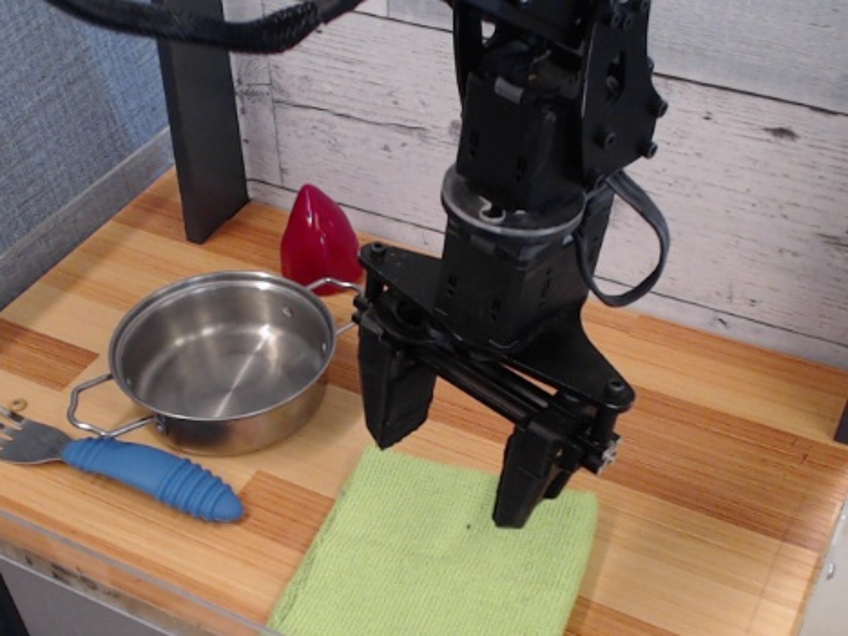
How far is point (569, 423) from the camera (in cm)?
32.6
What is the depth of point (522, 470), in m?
0.337
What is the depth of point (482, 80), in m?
0.282
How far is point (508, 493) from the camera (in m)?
0.348
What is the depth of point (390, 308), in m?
0.358
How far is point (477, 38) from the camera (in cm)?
28.9
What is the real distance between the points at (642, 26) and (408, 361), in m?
0.137
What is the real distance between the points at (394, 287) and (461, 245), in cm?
3.9
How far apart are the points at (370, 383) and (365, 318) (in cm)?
2.4
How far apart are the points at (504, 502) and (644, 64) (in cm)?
14.0
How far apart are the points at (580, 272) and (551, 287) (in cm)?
1.6
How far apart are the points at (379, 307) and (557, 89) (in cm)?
10.4
